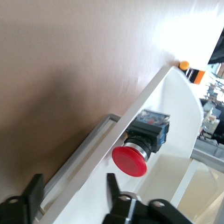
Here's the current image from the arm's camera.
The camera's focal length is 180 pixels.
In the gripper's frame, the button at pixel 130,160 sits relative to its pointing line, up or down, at 0.8 cm up.
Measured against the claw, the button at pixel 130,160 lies right.
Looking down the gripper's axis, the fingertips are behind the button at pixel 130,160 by 3.4 cm.
